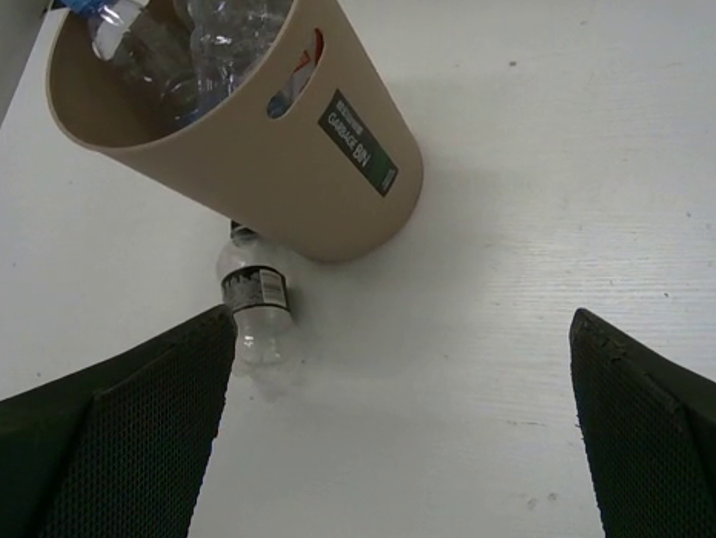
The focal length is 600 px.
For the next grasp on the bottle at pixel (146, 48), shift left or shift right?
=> left
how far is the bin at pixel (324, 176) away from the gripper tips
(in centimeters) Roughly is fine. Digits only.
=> 29
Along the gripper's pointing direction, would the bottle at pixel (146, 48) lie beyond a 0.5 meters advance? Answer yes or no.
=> No.
